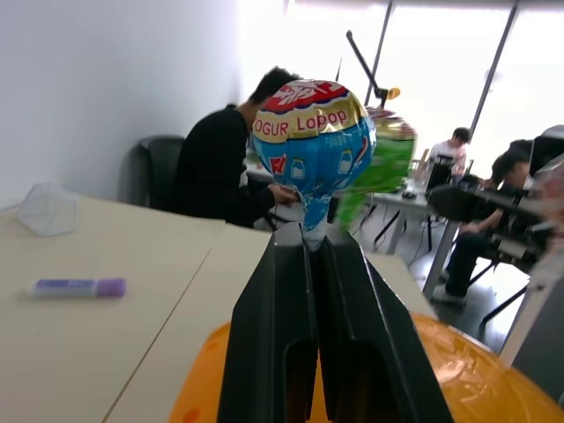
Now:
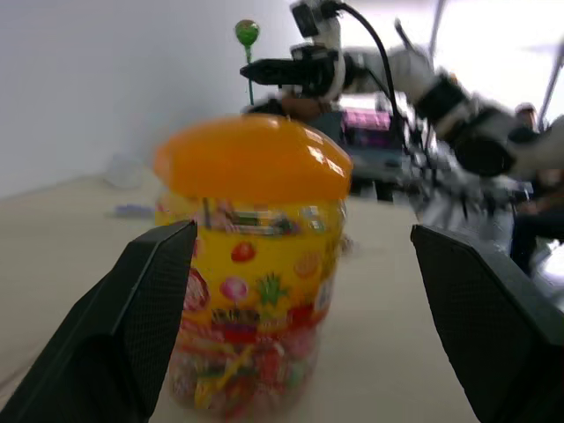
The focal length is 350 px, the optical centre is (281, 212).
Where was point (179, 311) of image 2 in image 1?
on the gripper
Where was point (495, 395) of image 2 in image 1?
on the gripper
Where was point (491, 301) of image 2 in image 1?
on the gripper
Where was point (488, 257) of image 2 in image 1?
on the gripper
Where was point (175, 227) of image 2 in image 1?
on the gripper
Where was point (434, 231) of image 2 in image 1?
on the gripper
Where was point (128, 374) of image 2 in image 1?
on the gripper
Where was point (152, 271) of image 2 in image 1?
on the gripper
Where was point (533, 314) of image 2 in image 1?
on the gripper
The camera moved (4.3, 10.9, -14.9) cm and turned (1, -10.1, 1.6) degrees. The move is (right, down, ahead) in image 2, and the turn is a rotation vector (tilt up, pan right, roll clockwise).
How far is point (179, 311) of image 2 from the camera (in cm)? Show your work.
In image 1: it moves with the camera, so can't triangulate
Estimated depth: about 8.6 cm
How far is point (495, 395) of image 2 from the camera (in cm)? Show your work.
In image 1: it moves with the camera, so can't triangulate
Estimated depth: about 6.4 cm
